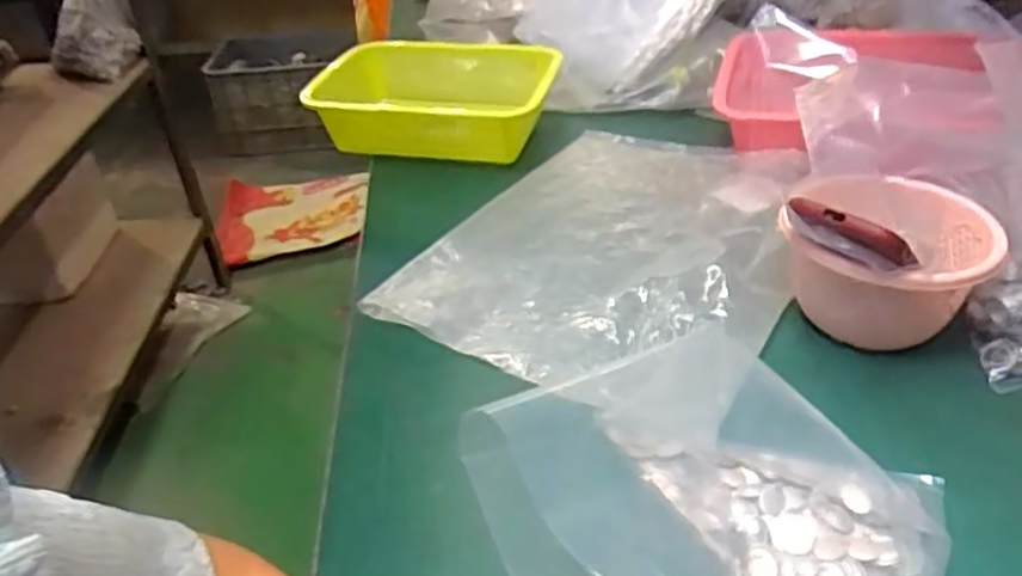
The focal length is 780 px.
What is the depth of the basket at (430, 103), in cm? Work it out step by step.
Opposite edges: (299, 96), (542, 106)
Physical size ≈ 28.6 cm
Size in the image = √((542 − 299)² + (106 − 96)²) = 243 px
Depth = focal length × physical size ÷ size in the image = 780 × 28.6 ÷ 243 = 91.8 cm
